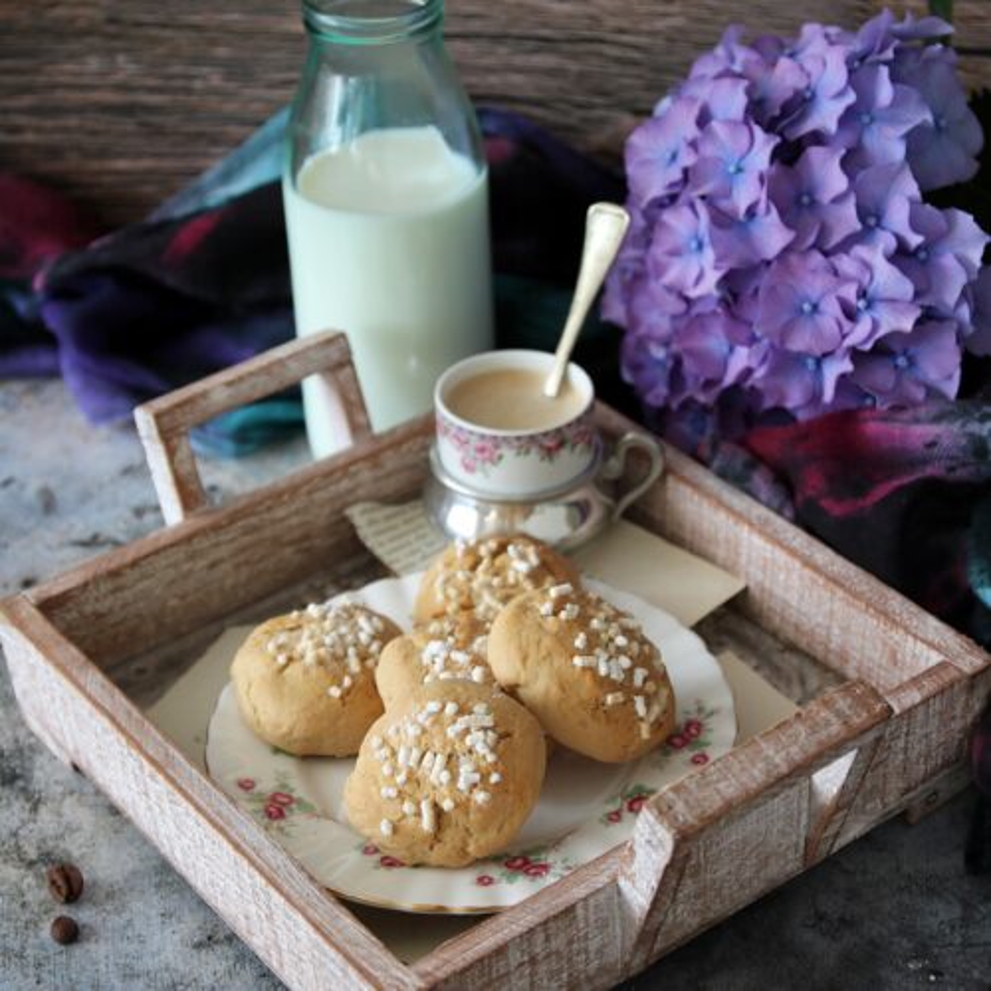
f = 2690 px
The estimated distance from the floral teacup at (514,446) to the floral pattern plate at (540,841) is 17.6 centimetres.
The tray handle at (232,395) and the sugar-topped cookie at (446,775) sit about 20.8 centimetres from each other.
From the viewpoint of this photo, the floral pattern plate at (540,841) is 90.6 centimetres away.
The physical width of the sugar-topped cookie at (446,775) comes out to 6.8 centimetres.
